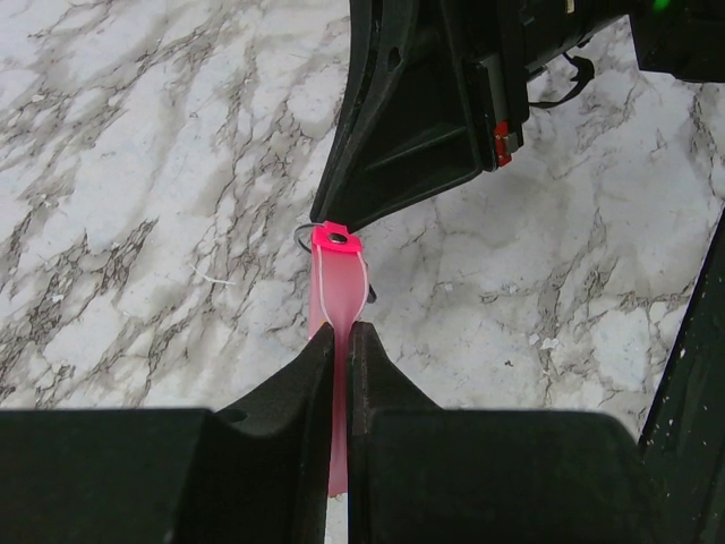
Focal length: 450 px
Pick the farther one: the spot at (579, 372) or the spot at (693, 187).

the spot at (693, 187)

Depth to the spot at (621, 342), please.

300mm

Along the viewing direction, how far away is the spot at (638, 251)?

324mm

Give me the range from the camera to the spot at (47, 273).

335mm

